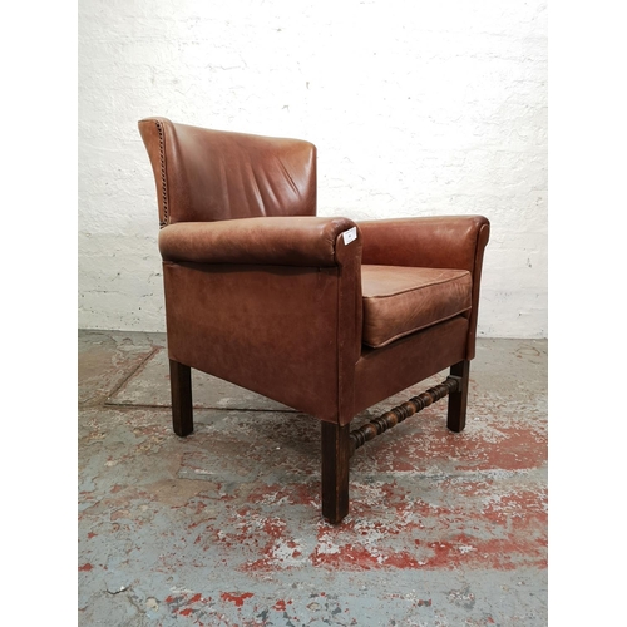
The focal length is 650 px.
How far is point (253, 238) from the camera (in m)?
1.478
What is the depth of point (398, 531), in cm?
150.4
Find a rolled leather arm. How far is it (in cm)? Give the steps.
Location: (255, 241)
Edges: (159, 243), (353, 226)
Apparent size = √((353 − 159)² + (243 − 226)²) = 195 px
Real size ≈ 44.0 cm
Depth = focal length × real size ÷ apparent size = 650 × 44.0 ÷ 195 = 146.7 cm
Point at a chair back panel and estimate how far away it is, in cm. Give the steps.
Location: (227, 173)
Edges: (152, 163), (315, 184)
Apparent size = √((315 − 152)² + (184 − 163)²) = 164 px
Real size ≈ 48.6 cm
Depth = focal length × real size ÷ apparent size = 650 × 48.6 ÷ 164 = 192.6 cm
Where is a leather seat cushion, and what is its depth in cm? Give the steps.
Location: (410, 300)
Edges: (364, 311), (472, 284)
Apparent size = √((472 − 364)² + (311 − 284)²) = 111 px
Real size ≈ 27.5 cm
Depth = focal length × real size ÷ apparent size = 650 × 27.5 ÷ 111 = 161.0 cm
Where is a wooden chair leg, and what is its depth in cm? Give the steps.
Location: (335, 472)
Edges: (335, 424), (335, 523)
Apparent size = 523 − 424 = 99 px
Real size ≈ 23.0 cm
Depth = focal length × real size ÷ apparent size = 650 × 23.0 ÷ 99 = 151.0 cm
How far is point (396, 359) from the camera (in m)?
1.608
